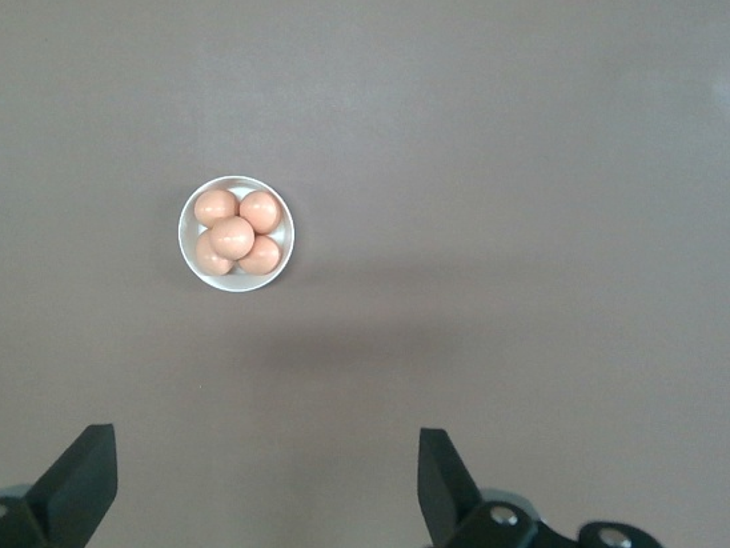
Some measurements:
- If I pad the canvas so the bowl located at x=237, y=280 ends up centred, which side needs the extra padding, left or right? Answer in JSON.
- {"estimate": "left"}
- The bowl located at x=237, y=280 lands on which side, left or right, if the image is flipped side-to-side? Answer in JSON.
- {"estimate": "right"}
